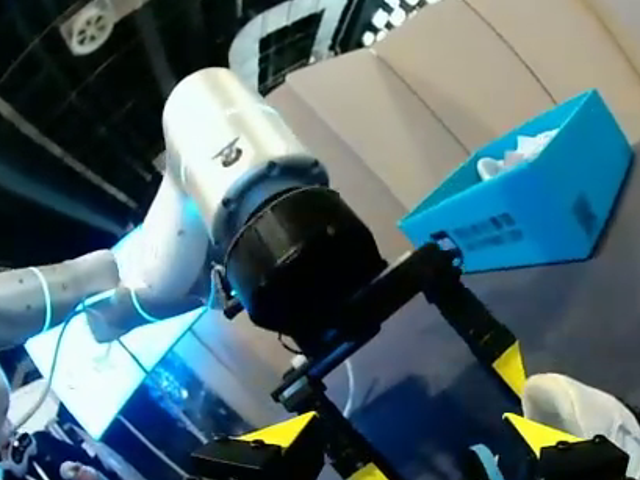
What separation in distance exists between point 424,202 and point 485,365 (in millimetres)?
545

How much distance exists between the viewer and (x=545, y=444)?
6.1 centimetres

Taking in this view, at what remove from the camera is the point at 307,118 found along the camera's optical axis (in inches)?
72.00

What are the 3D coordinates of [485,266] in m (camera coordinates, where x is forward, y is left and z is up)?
(0.484, -0.267, -0.038)

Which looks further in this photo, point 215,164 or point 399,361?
point 399,361

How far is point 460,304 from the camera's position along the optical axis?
169mm

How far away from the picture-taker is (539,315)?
11.77 inches

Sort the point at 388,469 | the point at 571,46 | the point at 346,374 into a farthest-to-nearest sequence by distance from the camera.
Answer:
the point at 571,46, the point at 346,374, the point at 388,469

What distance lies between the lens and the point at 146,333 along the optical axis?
1525 mm

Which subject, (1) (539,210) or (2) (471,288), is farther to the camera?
(2) (471,288)

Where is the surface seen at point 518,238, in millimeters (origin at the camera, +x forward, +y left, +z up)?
(380, -259, 9)

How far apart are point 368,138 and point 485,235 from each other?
1530 mm

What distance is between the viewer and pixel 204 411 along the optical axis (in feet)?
5.899

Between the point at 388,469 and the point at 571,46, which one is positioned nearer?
the point at 388,469

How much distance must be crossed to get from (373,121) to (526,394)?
6.471ft

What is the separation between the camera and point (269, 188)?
20.1 cm

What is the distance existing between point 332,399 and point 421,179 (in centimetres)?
157.7

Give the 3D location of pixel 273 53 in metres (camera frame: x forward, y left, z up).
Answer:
(5.603, 1.122, 3.557)

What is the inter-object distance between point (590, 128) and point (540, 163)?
16.4 centimetres

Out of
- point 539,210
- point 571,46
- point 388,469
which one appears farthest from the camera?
point 571,46

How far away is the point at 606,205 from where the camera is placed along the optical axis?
0.315m

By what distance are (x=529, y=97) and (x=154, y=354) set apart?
2.780 meters

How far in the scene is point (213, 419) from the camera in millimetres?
1795
